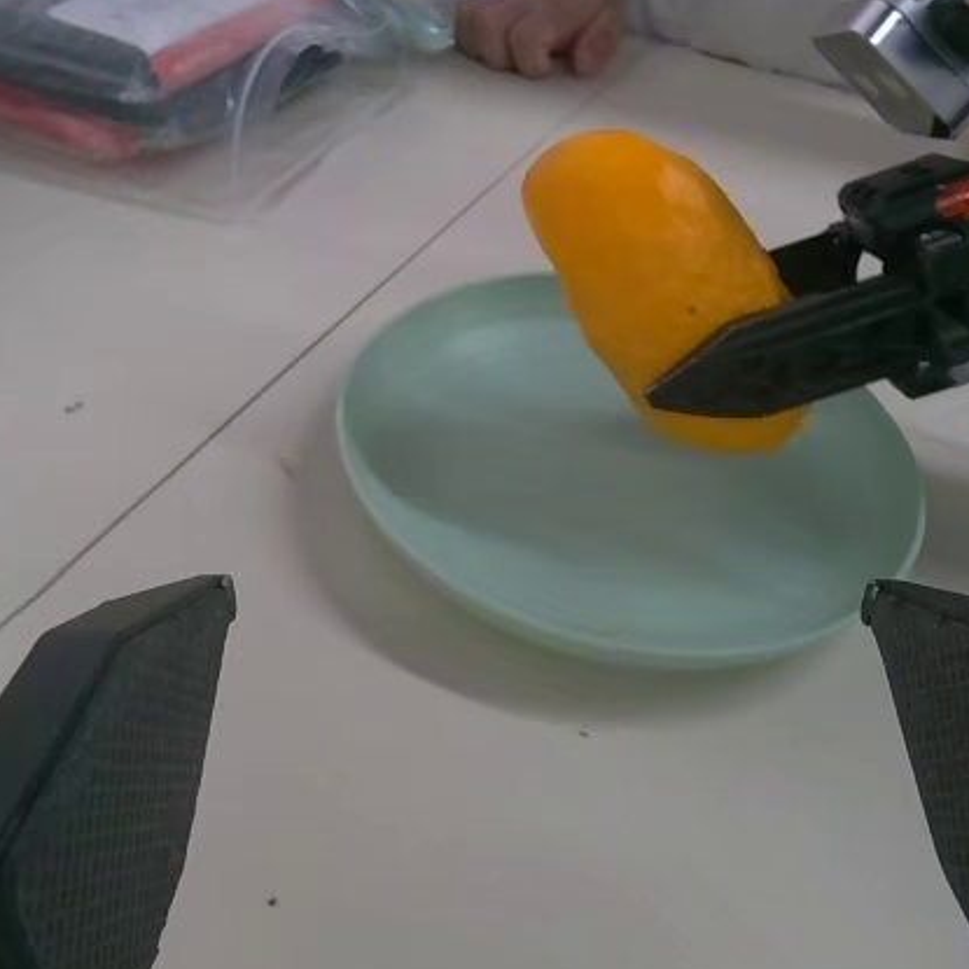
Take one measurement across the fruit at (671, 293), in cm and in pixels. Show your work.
Actual size ≈ 5.1 cm
Opposite edges: (586, 337), (761, 249)
Size in the image = √((761 − 586)² + (337 − 249)²) = 196 px
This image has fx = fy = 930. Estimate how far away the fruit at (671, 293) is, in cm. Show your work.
Distance = focal length × actual size ÷ size in the image = 930 × 5.1 ÷ 196 = 24.2 cm
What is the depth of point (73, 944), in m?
0.06
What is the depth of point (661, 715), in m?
0.24
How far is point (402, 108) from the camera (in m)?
0.51
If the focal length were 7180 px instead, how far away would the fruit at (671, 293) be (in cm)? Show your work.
Distance = focal length × actual size ÷ size in the image = 7180 × 5.1 ÷ 196 = 186.8 cm
